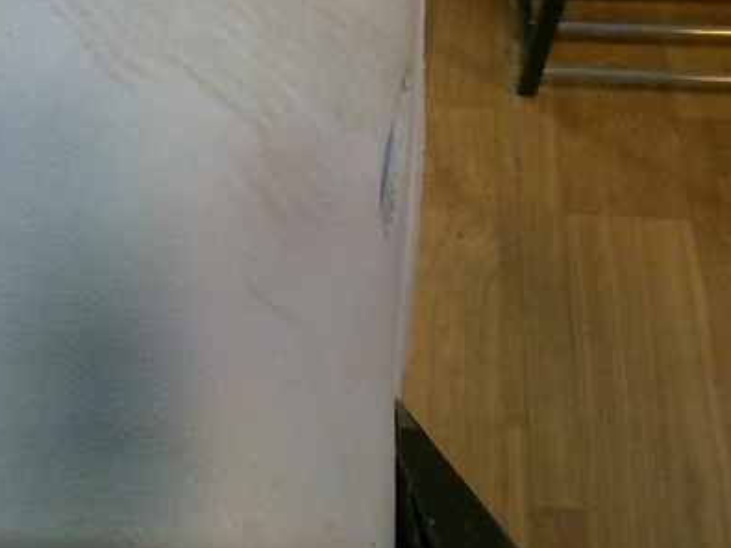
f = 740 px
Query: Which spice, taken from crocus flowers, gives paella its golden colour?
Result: Saffron
Query: For this image, determine the depth of the spot at (63, 186). Report lengths in cm. Leave out the unit.
Result: 6.3
Query: How far from pixel (546, 547) is the spot at (63, 186) in cm? Leave out the unit.
Result: 47.8
Query: Which is nearer to the camera, would you say: pixel (546, 547) or pixel (217, 176)?
Result: pixel (217, 176)
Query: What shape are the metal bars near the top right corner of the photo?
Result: They are long, thin and straight, like rods.
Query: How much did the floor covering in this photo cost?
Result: I can't tell what the floor covering cost from a photo.
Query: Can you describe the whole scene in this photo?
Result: A large pale surface with some scuff marks fills the left side of the view, very close to the camera. To the right is a brown wood-look floor, with part of a dark-legged frame with shiny metal bars at the top. Something dark pokes out near the bottom centre.
